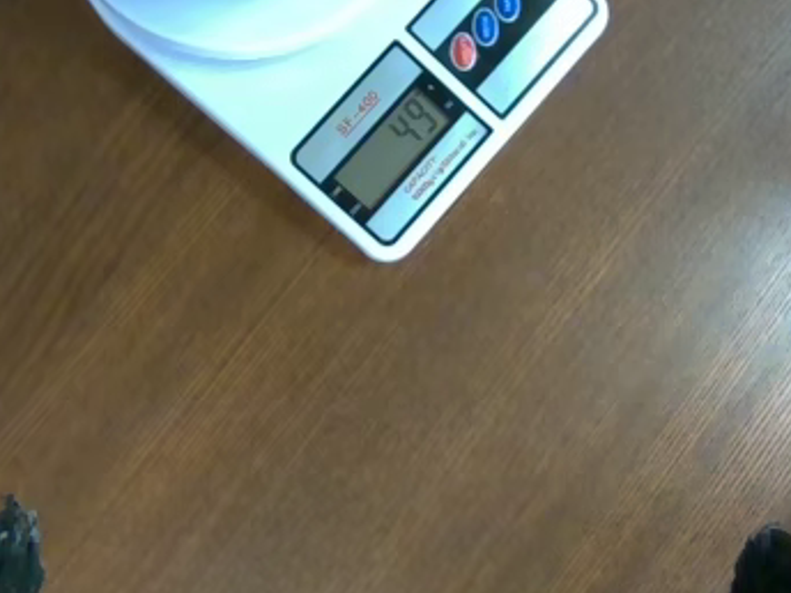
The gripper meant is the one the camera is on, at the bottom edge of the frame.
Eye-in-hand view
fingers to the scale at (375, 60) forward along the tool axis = 25 centimeters
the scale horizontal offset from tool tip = Left 1 centimeter
